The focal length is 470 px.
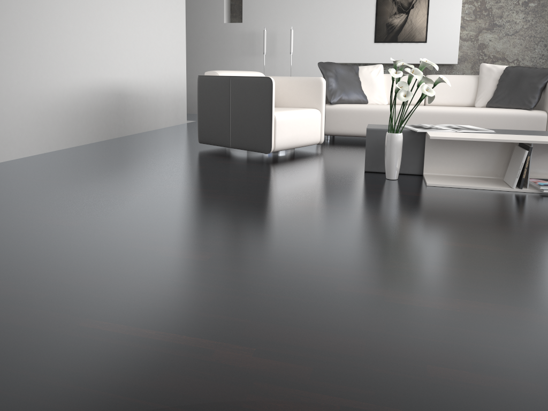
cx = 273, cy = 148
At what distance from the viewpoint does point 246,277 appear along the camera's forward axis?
5.20ft

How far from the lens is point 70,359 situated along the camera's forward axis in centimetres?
112

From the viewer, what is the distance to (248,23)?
7.48 meters

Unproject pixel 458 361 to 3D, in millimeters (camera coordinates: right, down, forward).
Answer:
(444, 512, 1136)

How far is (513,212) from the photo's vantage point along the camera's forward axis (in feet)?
7.93

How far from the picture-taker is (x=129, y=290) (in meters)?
1.48

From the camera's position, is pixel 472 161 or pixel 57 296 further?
pixel 472 161

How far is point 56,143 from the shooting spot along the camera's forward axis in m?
4.05

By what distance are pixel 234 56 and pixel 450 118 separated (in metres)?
4.01

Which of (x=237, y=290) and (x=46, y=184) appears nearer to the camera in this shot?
(x=237, y=290)

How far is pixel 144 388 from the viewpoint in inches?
40.2

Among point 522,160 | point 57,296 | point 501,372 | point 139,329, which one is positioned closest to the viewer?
point 501,372

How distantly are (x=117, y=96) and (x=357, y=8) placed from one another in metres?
3.89

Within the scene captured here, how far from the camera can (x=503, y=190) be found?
2865 mm

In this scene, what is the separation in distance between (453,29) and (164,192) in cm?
547

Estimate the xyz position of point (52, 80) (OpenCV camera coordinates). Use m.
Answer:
(-1.86, -0.57, 3.96)

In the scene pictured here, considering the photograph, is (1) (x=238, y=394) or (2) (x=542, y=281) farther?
(2) (x=542, y=281)

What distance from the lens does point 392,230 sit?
2.10 meters

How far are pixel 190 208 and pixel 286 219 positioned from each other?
0.50 meters

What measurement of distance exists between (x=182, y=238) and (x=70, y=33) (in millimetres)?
2944

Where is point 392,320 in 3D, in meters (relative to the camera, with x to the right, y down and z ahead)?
(0.33, 0.48, 1.32)

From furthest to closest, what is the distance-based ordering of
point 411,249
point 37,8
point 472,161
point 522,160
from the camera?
point 37,8, point 472,161, point 522,160, point 411,249

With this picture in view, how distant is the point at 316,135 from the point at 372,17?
3487 mm
